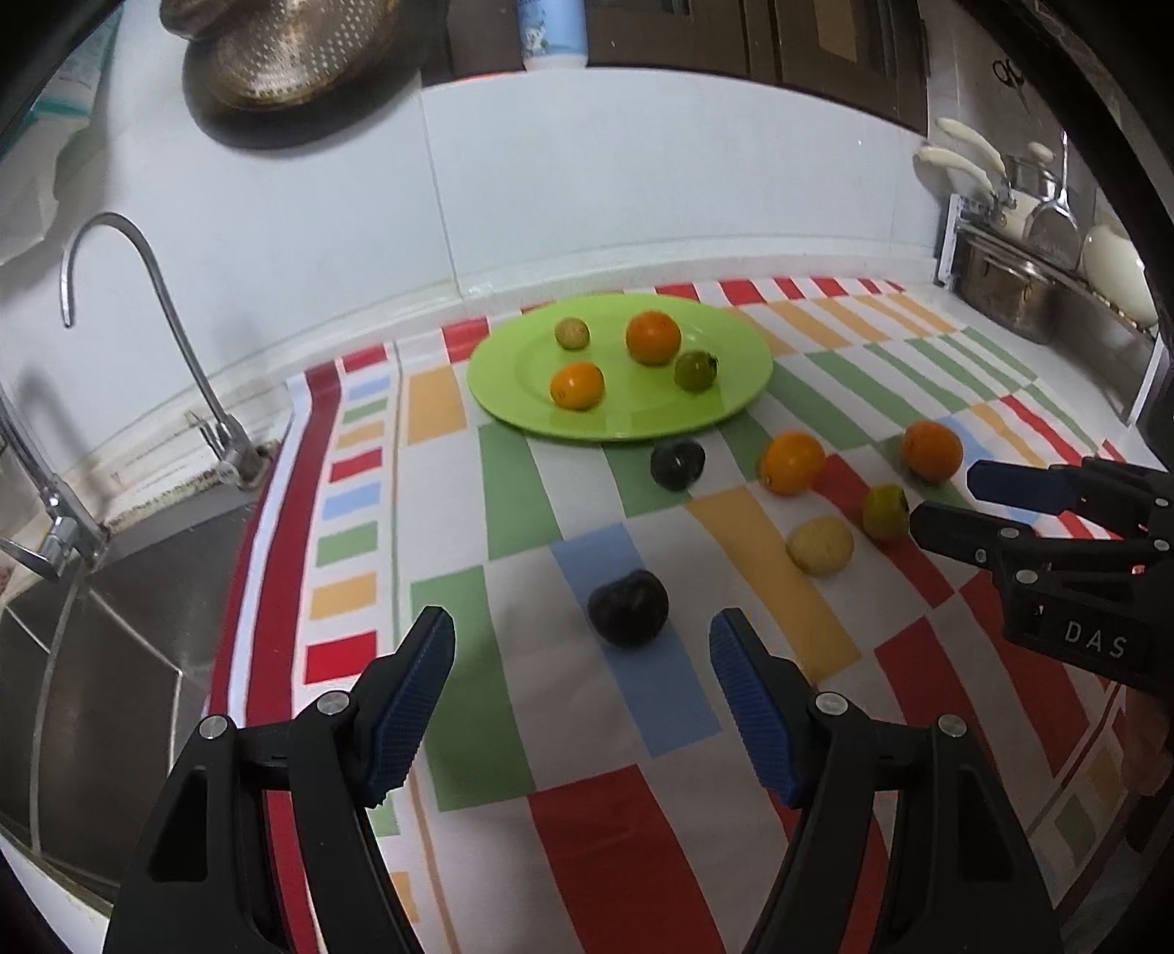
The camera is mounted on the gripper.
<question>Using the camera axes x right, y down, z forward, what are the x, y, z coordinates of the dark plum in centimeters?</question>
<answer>(1.7, 4.0, 16.1)</answer>
